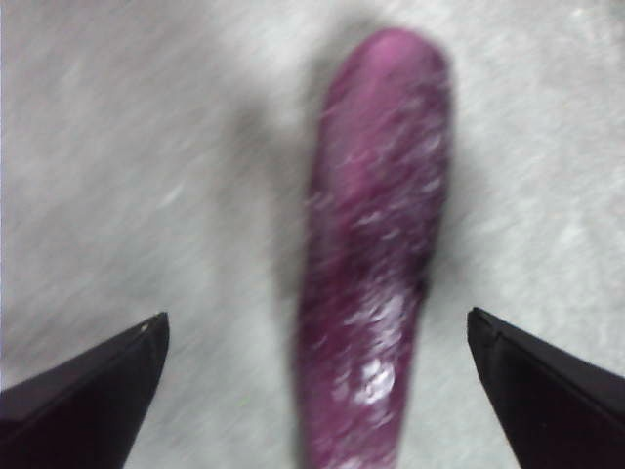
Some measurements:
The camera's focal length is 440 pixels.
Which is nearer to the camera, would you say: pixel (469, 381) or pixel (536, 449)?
pixel (536, 449)
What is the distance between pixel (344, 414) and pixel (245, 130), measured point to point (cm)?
10.0
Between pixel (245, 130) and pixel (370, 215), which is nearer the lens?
pixel (370, 215)
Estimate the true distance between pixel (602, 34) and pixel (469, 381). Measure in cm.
13.9
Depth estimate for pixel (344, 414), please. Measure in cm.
13.9
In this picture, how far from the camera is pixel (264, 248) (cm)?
15.6
